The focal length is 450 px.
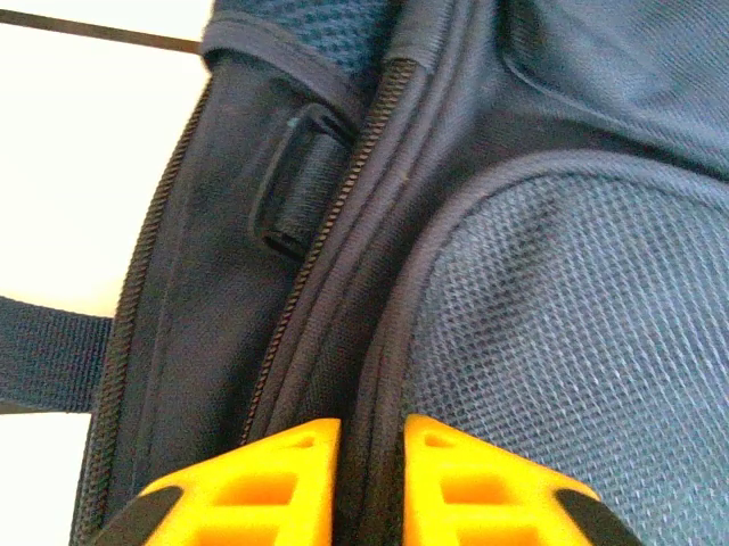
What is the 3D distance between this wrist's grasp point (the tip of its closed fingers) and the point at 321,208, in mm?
51

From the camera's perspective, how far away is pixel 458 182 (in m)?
0.100

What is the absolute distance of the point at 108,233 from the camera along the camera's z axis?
0.119 m

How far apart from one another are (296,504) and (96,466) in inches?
2.10

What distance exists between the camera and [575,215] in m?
0.096

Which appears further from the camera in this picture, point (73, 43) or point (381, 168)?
point (73, 43)

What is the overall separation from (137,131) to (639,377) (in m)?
0.137

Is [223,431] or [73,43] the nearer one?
[223,431]

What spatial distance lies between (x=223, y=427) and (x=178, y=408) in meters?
0.010

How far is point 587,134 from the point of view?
0.106m

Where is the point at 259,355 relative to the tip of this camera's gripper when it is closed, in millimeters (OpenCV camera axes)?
(-24, -17, 3)

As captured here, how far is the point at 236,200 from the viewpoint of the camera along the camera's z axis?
0.098m

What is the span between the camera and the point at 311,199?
0.329 ft

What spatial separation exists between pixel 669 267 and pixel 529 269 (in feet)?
0.104

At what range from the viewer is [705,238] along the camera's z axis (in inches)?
3.86

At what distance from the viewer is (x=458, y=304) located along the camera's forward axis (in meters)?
0.094

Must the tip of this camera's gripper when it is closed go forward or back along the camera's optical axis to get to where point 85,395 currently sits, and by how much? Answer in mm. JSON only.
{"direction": "forward", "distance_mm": 21}

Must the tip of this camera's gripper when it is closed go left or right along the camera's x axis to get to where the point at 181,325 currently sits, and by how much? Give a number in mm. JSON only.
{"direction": "left", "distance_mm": 39}

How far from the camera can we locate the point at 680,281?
0.097 m

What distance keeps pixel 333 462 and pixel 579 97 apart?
0.318 feet

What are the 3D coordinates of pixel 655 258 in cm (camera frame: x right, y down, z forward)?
(6.4, -0.4, 9.7)

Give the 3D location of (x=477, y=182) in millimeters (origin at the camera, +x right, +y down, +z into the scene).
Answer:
(25, -20, 96)

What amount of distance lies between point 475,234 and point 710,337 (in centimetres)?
5.5

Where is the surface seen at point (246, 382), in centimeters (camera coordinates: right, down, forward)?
(-2.5, 2.3, 9.6)
